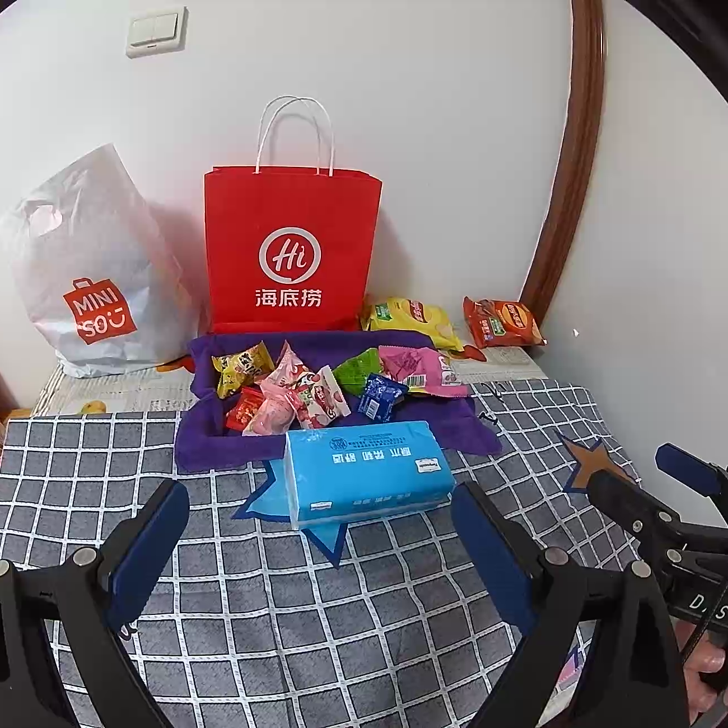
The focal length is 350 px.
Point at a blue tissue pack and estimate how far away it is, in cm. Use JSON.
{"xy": [364, 471], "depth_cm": 30.6}
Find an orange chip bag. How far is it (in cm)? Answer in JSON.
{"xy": [495, 322], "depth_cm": 62.4}
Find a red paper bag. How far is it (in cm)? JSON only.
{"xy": [287, 233], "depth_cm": 42.1}
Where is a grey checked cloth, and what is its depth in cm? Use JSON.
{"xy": [252, 633], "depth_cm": 22.8}
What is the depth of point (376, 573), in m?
0.284
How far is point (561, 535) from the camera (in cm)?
30.4
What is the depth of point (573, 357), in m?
0.614
